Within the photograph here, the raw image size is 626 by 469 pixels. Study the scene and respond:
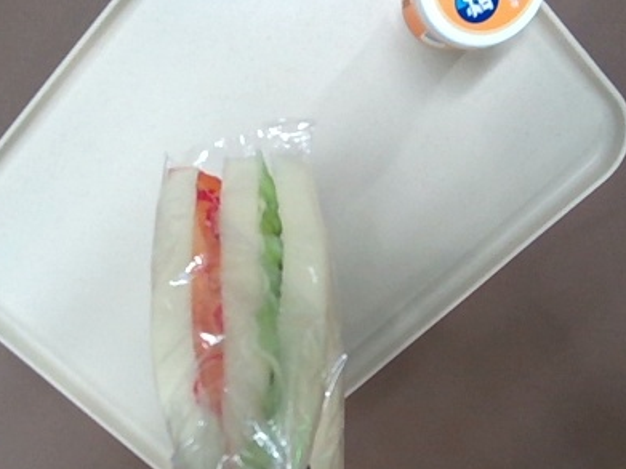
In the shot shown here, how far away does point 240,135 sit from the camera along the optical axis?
368 millimetres

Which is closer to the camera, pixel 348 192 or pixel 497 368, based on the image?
pixel 348 192

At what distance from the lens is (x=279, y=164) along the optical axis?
19.0cm

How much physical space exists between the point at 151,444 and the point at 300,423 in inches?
12.84

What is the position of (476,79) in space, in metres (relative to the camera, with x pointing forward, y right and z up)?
(0.358, 0.092, 0.087)

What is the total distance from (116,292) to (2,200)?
9.0 cm

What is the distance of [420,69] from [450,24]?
84 millimetres

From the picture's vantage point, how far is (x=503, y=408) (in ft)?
1.349

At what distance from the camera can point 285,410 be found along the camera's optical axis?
138mm

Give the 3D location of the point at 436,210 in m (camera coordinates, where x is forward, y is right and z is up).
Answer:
(0.378, 0.074, 0.014)

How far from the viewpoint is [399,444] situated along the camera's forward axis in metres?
0.420

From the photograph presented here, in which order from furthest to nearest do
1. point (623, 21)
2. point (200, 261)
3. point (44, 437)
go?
point (44, 437)
point (623, 21)
point (200, 261)

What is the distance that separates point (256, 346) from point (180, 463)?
0.032 meters

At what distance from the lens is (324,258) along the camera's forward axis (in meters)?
0.172

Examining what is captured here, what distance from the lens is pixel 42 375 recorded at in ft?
1.331

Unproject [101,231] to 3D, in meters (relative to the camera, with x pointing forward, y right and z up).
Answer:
(0.386, -0.133, 0.002)

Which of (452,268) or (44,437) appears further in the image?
(44,437)

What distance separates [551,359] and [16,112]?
369 mm

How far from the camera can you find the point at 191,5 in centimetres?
35.1

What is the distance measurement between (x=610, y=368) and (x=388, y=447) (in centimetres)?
15.6

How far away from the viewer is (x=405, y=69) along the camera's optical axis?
0.357 metres

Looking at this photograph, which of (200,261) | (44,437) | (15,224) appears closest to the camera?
(200,261)

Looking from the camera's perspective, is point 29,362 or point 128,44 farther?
point 29,362
